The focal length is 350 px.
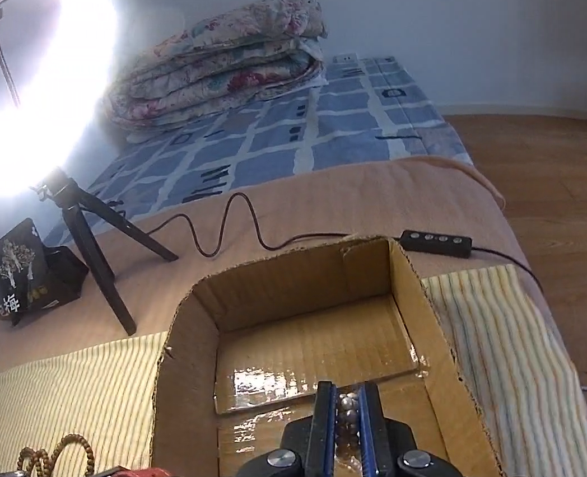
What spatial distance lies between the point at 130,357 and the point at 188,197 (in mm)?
342

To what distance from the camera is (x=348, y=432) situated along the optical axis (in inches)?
3.95

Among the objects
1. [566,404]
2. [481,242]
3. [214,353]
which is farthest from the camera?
[481,242]

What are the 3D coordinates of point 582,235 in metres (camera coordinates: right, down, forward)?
(0.739, -0.047, 0.667)

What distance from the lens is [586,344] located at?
457 mm

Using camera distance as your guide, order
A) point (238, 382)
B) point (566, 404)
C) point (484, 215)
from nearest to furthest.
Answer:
point (566, 404), point (238, 382), point (484, 215)

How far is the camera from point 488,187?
39.3cm

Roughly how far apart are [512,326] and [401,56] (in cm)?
141.0

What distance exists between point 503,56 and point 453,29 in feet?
0.850

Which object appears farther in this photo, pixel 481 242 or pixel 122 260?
pixel 122 260

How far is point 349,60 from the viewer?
1308 millimetres

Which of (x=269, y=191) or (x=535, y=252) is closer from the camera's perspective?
(x=269, y=191)

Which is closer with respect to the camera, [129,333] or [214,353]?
[214,353]

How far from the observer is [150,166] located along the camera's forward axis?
82.0 cm

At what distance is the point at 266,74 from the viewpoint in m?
0.966

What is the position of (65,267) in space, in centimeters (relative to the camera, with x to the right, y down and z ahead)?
(-34.7, 2.6, 44.1)

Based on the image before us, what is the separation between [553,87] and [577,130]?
0.245 m

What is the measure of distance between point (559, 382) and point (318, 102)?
809 millimetres

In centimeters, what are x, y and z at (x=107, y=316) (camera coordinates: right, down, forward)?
(-24.1, 8.7, 38.9)

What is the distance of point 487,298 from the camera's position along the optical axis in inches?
9.77

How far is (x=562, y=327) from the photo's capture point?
0.506 m

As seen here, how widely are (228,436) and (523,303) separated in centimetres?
25.5

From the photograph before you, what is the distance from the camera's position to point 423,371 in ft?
0.686
